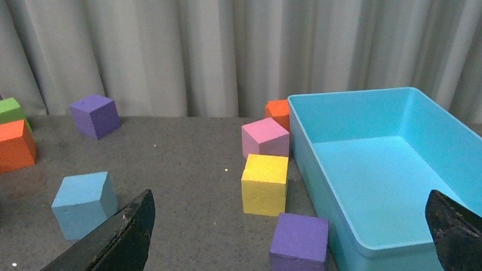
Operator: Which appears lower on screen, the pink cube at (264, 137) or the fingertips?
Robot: the fingertips
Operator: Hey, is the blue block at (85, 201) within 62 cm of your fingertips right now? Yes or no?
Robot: yes
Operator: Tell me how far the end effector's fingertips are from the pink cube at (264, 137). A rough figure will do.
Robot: 43 cm
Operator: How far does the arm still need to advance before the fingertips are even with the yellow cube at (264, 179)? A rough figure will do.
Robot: 26 cm
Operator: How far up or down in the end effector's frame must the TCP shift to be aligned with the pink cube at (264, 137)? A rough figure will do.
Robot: down by 21 cm
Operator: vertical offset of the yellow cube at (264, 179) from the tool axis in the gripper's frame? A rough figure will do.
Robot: down by 21 cm
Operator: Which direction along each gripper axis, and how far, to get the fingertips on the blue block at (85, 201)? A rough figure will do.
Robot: left by 22 cm, down by 21 cm, forward by 23 cm
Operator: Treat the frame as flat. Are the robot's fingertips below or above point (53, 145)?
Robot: below
